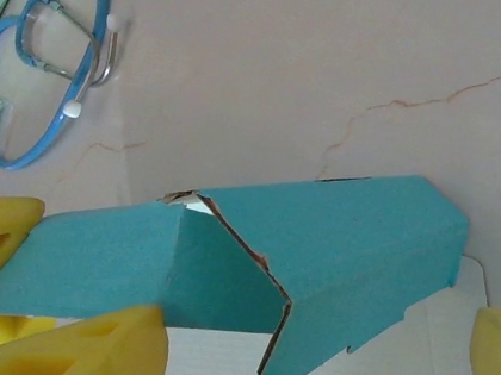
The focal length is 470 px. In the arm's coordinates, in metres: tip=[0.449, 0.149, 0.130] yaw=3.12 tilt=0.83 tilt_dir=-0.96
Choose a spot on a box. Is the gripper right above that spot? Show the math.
Box: at (339, 245)
Going straight down, the gripper lands at: (320, 329)
Error right in the image ≈ -0.005 m, ignoring height (the point only appears right of the landing spot because of the viewpoint)
Error up in the image ≈ 0.017 m
Image right, in the arm's axes = (cos(yaw), sin(yaw)) = (cos(3.12), sin(3.12)) = (-1.000, 0.022)
Image up, in the arm's axes = (-sin(yaw), cos(yaw)) = (-0.022, -1.000)
Move = error right * image right + error up * image up = -0.005 * (-1.000, 0.022) + 0.017 * (-0.022, -1.000) = (0.005, -0.017) m
Goal = tip + move = (0.449, 0.149) + (0.005, -0.017) = (0.454, 0.132) m
Distance to move = sqrt(0.005^2 + (-0.017)^2) = 0.018 m
Lined up (within 0.02 m)? 0.018 < 0.02, so yes
